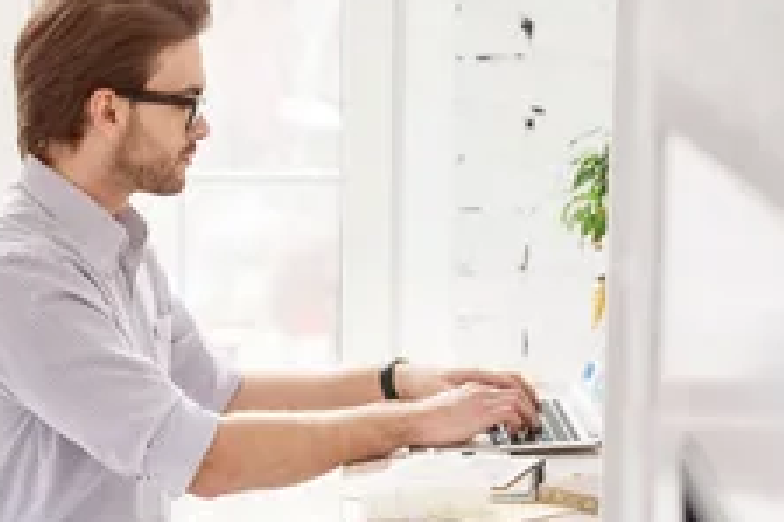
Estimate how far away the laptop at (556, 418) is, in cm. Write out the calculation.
Edge pixels: (481, 441), (603, 441)
True size ≈ 15.0 cm
Size in the image = 603 − 481 = 122 px
Focal length ≈ 2500 px
Distance = focal length × true size / size in the image = 2500 × 15.0 / 122 = 307.4 cm
